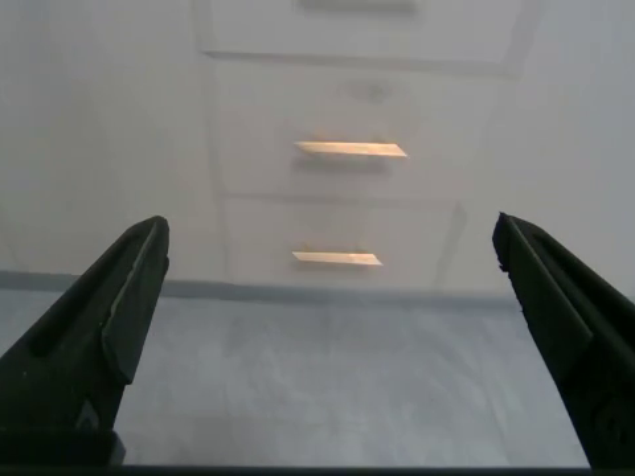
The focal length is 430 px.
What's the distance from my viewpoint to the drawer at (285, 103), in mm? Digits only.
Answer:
615
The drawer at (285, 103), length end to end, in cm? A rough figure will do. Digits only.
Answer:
40
